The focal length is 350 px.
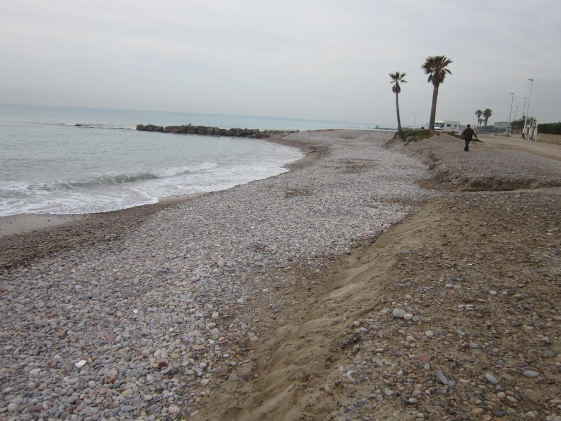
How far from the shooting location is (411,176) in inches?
733

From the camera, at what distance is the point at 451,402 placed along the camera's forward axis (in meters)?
3.32

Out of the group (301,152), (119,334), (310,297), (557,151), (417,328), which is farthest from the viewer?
(301,152)

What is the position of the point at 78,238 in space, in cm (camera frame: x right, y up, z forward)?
(-593, -81, 1014)

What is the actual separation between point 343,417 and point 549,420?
174 centimetres

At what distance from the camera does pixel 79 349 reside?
5.20 m

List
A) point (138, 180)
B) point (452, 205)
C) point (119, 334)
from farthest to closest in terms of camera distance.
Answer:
point (138, 180)
point (452, 205)
point (119, 334)

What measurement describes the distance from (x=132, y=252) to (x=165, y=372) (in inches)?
189

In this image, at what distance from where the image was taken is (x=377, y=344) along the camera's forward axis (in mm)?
4312

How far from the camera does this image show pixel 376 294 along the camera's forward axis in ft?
18.4

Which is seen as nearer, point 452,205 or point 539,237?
point 539,237

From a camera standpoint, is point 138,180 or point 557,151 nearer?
point 138,180

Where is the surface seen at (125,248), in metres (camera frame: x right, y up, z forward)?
(-4.11, -1.00, 9.18)

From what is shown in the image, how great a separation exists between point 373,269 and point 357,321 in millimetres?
2065

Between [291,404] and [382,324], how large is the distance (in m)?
1.65

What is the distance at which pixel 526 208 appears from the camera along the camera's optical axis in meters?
8.52

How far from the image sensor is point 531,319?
4.35 meters

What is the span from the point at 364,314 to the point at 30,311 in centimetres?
579

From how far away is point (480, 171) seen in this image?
15.7 metres

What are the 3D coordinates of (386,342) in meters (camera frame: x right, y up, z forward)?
(1.32, -1.65, 4.32)

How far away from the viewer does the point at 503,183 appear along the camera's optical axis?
13477 mm

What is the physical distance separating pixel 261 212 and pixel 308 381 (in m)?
8.22

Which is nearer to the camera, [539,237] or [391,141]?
[539,237]
